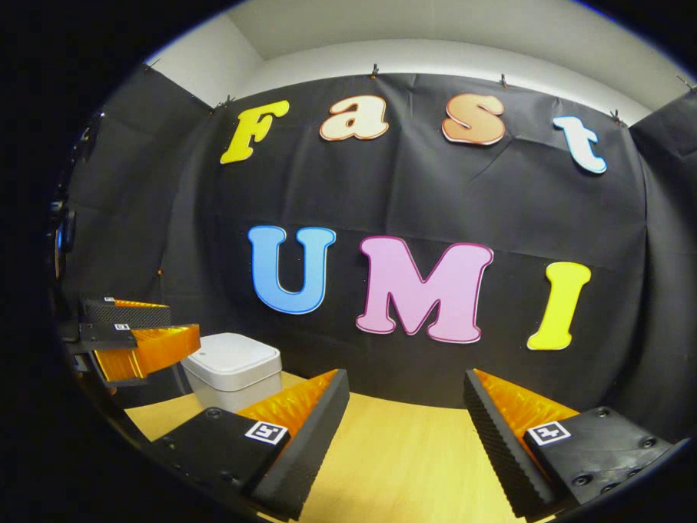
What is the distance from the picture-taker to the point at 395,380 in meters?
0.676

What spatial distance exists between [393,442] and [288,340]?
0.516 meters

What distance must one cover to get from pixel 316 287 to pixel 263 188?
465 millimetres

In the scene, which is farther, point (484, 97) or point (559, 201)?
point (484, 97)

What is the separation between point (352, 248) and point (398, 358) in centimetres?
38.9

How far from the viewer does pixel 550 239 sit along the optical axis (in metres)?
0.464

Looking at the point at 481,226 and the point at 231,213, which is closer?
the point at 481,226

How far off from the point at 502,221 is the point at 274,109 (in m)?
1.065

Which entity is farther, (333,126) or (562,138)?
(333,126)

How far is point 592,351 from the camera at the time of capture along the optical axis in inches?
15.15

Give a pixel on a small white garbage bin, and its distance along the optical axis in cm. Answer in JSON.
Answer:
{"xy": [233, 368], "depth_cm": 42.0}

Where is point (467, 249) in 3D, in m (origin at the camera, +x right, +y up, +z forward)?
(0.295, 0.035, 0.560)

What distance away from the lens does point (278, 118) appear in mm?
860

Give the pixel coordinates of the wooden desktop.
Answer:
(398, 453)

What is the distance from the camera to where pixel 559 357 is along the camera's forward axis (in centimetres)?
43.8

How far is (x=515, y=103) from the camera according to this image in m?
0.510

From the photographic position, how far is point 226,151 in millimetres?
967

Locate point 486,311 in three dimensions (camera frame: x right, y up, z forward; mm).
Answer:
(345, -145, 539)

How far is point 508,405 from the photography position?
0.250ft
